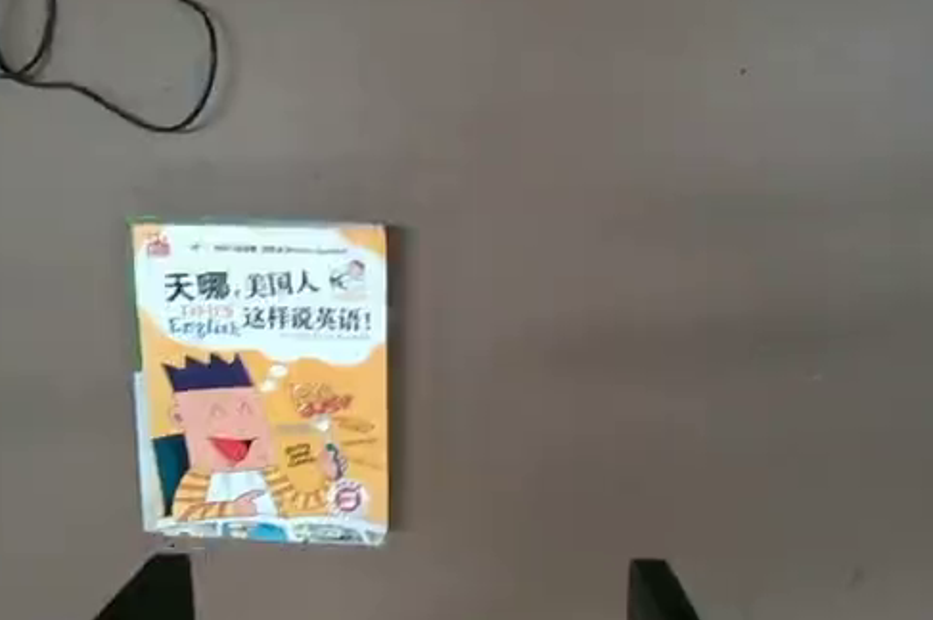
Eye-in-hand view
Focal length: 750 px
Please say if the orange-yellow book seen at (265, 379) is on the left or right of the tool. Left
how much further forward from the gripper tips to the orange-yellow book seen at (265, 379)
[centimetres] ~37.1 centimeters
